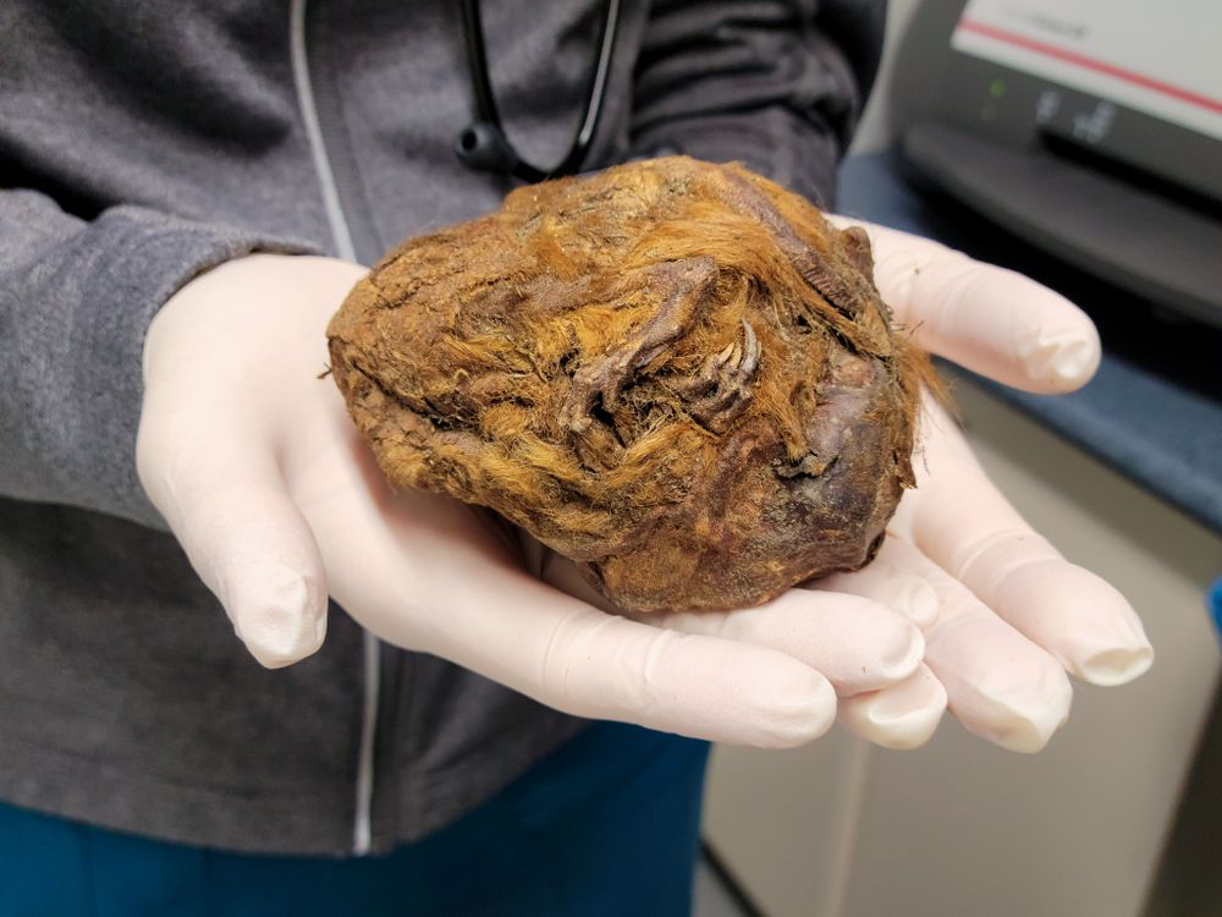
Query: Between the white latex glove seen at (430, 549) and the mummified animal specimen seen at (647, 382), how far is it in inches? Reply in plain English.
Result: The straight-line distance between the mummified animal specimen seen at (647, 382) and the white latex glove seen at (430, 549) is 2.9 inches.
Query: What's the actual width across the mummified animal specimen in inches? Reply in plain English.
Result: To fit around the mummified animal specimen, the fingers should spread 5.4 inches.
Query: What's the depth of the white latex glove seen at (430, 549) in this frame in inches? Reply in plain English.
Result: The distance between the camera and the white latex glove seen at (430, 549) comes out to 14.9 inches.
